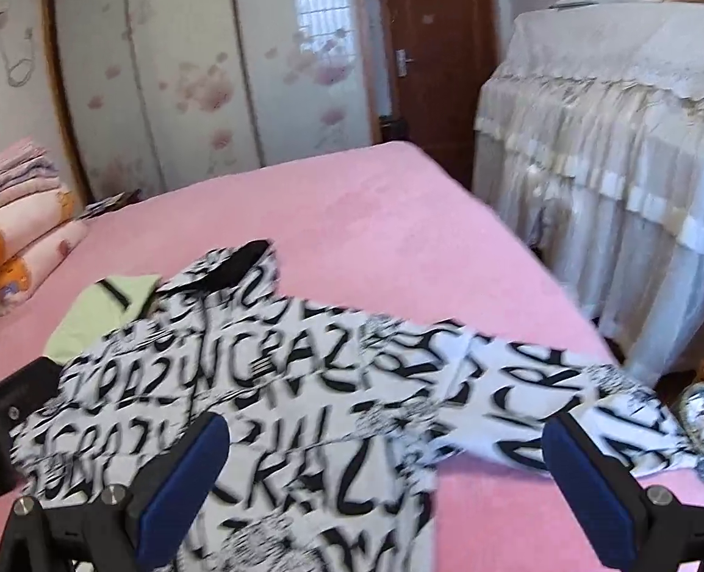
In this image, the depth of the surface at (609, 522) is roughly 58 millimetres.
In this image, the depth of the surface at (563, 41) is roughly 1096 millimetres.
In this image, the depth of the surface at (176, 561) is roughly 271 millimetres.
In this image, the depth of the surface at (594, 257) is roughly 990 millimetres.
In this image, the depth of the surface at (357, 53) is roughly 1855 millimetres.
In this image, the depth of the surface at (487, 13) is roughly 2156 millimetres.
